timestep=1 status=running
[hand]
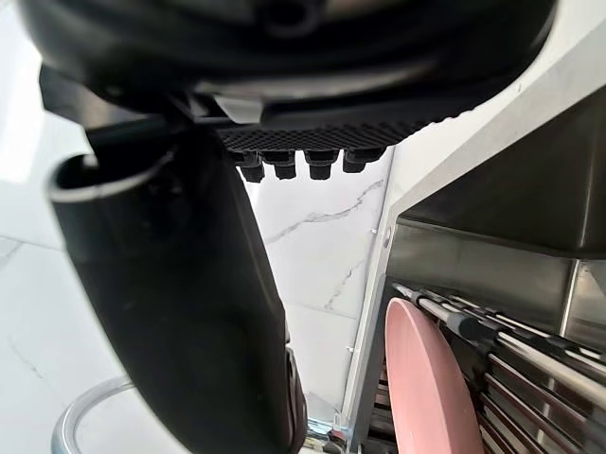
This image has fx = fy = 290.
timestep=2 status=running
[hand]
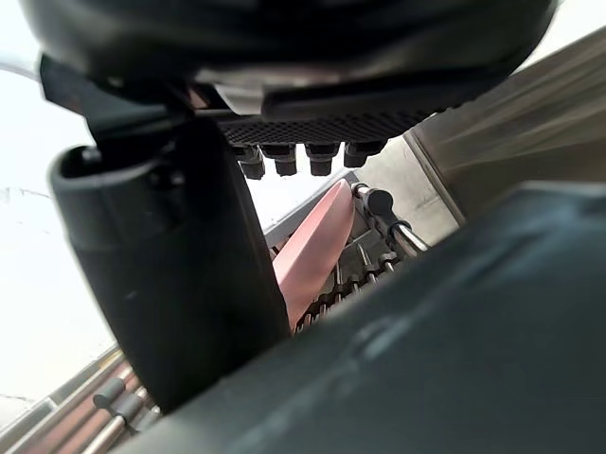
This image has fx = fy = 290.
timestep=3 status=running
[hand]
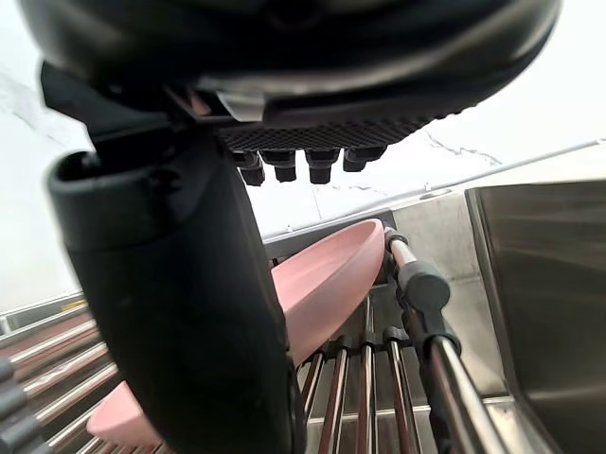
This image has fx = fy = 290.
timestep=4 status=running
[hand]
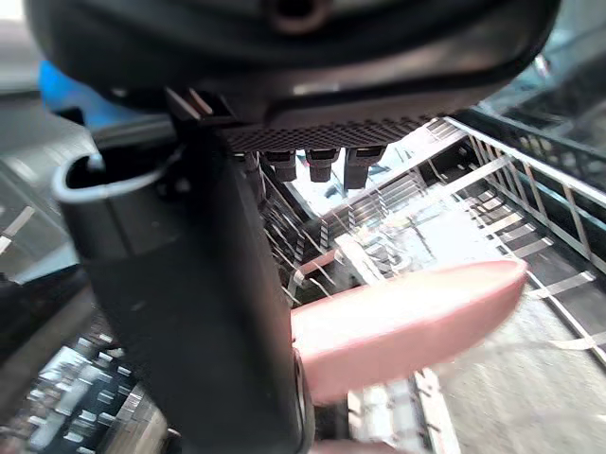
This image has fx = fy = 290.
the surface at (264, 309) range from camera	2.5 inches.
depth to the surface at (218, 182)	2.1 inches.
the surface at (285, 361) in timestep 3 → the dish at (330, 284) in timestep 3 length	1.6 inches.
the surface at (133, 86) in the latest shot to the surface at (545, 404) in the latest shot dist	28.3 inches.
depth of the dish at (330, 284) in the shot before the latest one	4.2 inches.
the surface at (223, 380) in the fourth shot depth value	2.4 inches.
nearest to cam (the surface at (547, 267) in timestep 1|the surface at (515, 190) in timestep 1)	The surface at (515, 190) in timestep 1.
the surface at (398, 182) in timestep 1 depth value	17.9 inches.
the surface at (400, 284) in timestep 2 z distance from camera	2.5 inches.
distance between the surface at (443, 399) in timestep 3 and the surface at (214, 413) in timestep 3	1.9 inches.
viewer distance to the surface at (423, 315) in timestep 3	3.2 inches.
